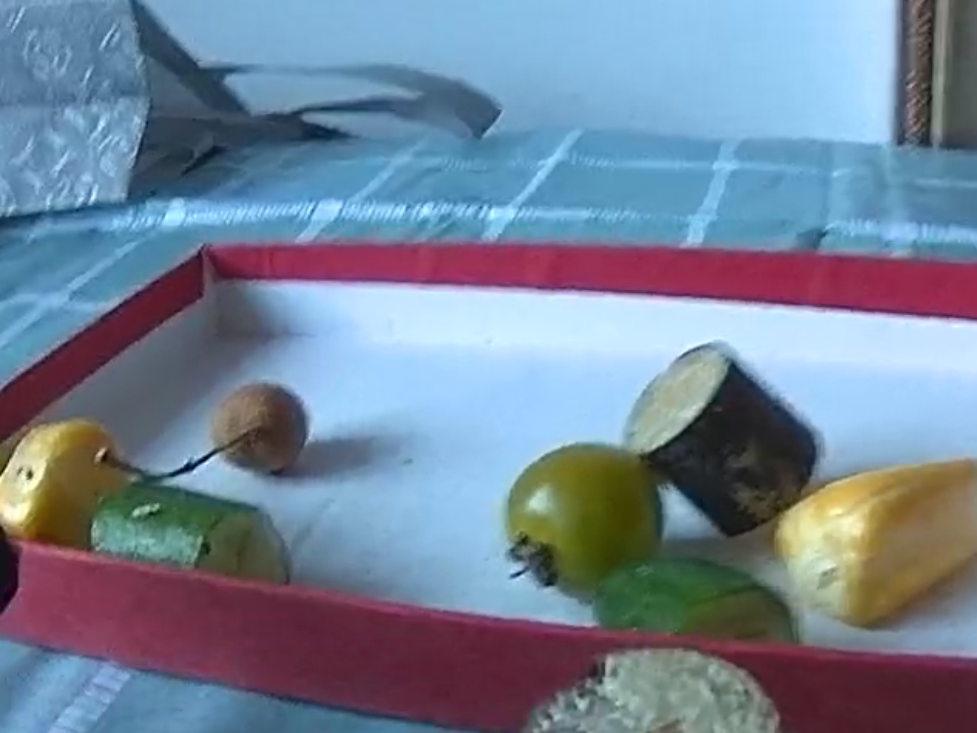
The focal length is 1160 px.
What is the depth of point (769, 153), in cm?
61.6
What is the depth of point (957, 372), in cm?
34.3
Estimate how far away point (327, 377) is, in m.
0.361
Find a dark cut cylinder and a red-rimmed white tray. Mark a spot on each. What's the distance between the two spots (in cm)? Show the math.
Dark cut cylinder: pixel (707, 425), depth ~ 25.4 cm
Red-rimmed white tray: pixel (502, 326), depth ~ 37.6 cm
Difference in the image plane ~ 7.1 cm
Depth difference = 37.6 - 25.4 = 12.2 cm
Total distance = sqrt(difference in the image plane**2 + depth difference**2) = sqrt(7.1**2 + 12.2**2) = 14.1 cm
